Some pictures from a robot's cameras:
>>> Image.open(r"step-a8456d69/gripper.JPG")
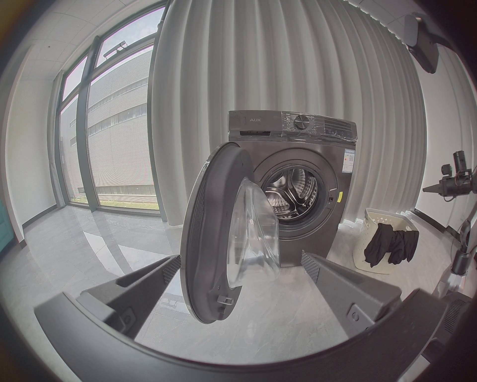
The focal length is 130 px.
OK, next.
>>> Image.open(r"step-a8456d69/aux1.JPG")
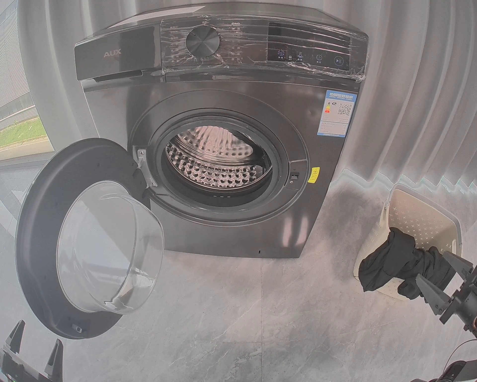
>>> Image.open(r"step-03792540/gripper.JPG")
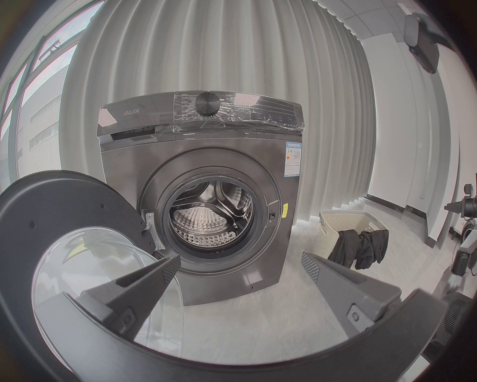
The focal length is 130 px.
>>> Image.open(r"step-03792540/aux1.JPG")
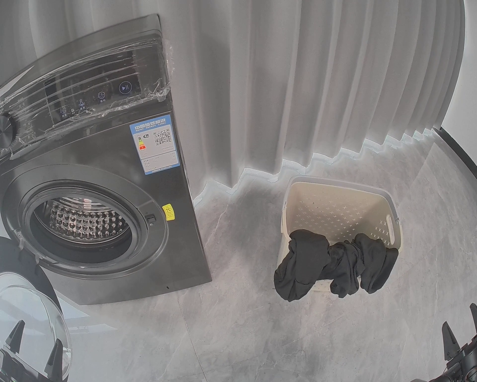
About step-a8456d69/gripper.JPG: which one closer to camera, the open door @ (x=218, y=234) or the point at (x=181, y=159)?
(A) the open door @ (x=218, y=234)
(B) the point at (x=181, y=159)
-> A
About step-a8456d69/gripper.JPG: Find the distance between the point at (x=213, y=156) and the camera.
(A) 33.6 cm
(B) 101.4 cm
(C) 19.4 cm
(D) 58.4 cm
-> C
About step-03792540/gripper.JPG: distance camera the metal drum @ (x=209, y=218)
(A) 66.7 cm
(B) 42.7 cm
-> A
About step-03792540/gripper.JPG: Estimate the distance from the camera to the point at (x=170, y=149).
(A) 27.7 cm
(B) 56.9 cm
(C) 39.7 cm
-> A
